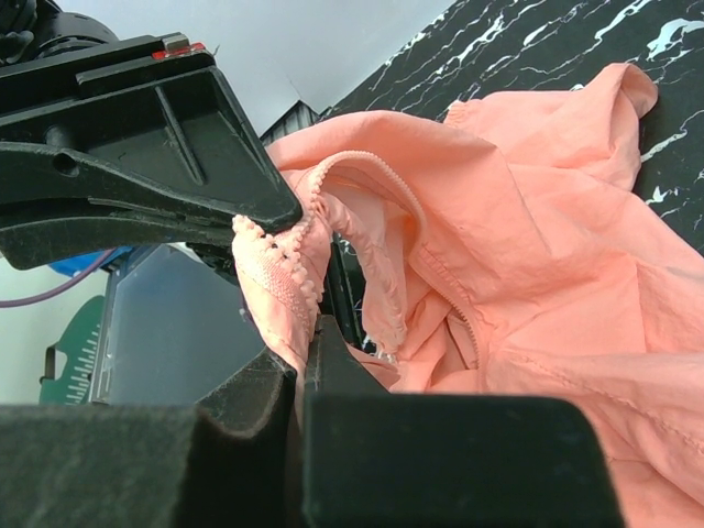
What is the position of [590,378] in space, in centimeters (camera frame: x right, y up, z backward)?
(12.0, -5.8, -24.3)

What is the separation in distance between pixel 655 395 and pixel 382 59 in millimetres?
561

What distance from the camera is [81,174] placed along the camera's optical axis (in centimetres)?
15.5

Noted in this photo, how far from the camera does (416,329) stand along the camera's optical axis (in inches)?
14.36

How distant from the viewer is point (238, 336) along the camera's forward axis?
61.0 centimetres

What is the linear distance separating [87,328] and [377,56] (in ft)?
3.574

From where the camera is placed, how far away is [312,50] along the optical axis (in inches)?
26.84

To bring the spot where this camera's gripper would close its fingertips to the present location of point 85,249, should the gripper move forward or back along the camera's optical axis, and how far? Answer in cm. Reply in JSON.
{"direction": "forward", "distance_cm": 3.1}

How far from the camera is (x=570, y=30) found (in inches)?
18.27

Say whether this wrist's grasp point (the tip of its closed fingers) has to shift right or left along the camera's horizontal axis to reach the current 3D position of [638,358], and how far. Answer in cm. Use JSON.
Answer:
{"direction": "right", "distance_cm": 15.3}

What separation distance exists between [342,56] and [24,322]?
86.09 inches

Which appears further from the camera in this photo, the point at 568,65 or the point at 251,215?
the point at 568,65

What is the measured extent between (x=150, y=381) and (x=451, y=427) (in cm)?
76.8

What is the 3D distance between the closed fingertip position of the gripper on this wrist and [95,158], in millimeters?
90

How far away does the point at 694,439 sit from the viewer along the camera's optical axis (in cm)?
22.0

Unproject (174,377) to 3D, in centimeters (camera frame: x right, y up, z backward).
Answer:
(-25.6, -16.4, -67.3)

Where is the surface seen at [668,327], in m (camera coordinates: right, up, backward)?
(0.187, -0.038, -0.287)

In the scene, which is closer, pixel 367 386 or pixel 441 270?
pixel 367 386

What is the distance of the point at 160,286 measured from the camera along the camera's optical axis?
81.9 centimetres

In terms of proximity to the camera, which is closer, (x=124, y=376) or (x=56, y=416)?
(x=56, y=416)

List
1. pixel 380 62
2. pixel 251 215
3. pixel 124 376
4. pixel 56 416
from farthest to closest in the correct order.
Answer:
pixel 124 376 > pixel 380 62 > pixel 251 215 > pixel 56 416

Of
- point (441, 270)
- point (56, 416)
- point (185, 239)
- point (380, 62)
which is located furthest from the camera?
point (380, 62)

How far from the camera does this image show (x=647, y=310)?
30.2 centimetres

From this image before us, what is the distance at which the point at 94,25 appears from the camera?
0.782ft

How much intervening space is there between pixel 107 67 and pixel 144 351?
0.674 meters

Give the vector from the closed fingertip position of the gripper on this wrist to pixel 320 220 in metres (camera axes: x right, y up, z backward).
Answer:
(0.003, 0.034, -0.013)

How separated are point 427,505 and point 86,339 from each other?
1.484m
